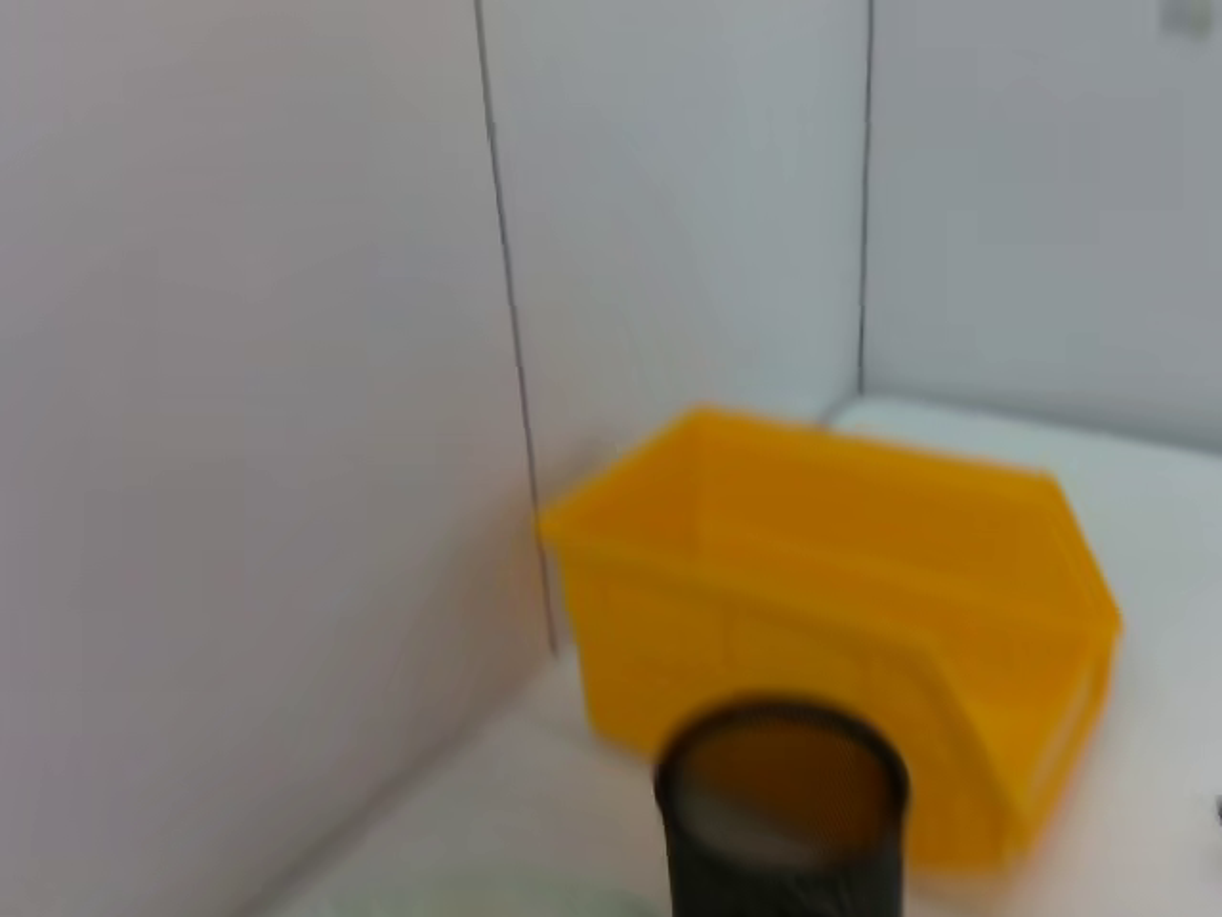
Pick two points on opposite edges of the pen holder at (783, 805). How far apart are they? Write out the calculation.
True span ≈ 7.7 cm
Edges: (659, 809), (905, 809)
Span in the image = 905 − 659 = 246 px
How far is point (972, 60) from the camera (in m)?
0.778
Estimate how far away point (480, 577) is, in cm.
56.7
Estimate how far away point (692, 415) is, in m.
0.593
